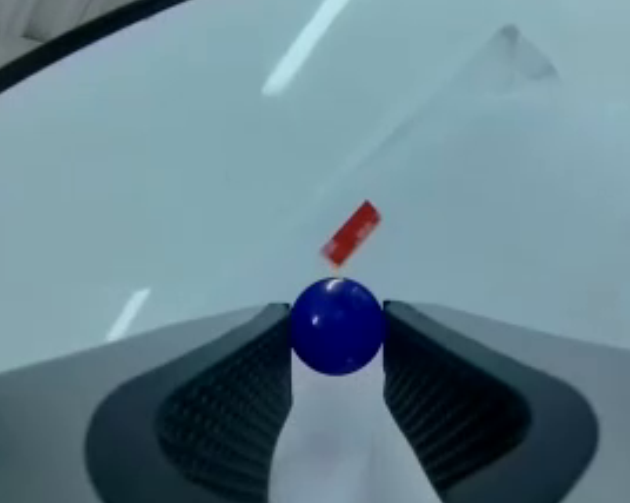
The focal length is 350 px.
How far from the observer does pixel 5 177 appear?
0.435 ft

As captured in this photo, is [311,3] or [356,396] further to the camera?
[311,3]

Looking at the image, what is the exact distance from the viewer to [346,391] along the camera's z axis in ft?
0.430

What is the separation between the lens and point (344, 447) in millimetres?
126

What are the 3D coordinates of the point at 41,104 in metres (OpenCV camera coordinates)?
(-0.137, -0.062, 0.141)

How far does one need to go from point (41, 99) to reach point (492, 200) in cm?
22.5

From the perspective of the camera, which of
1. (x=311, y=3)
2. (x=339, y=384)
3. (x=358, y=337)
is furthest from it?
(x=311, y=3)

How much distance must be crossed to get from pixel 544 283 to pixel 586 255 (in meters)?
0.032

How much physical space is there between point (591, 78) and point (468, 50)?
9.8 centimetres

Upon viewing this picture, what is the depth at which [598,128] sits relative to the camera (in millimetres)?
171

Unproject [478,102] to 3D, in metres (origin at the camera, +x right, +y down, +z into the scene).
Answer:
(0.088, -0.075, 0.166)

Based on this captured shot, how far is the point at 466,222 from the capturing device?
0.150 metres

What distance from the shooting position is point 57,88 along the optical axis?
0.144 metres

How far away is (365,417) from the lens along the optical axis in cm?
12.9

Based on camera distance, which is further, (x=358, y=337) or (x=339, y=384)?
(x=339, y=384)

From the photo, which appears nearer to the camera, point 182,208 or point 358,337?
point 358,337

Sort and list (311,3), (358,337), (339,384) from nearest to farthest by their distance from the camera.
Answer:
(358,337) < (339,384) < (311,3)

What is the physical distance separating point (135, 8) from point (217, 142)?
0.107m

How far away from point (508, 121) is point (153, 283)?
7.29 inches

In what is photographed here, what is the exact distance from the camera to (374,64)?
16.4cm

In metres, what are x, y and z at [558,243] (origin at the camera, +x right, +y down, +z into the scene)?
(0.114, 0.003, 0.151)

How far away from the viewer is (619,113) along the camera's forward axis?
6.95 inches

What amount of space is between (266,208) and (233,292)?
0.035m
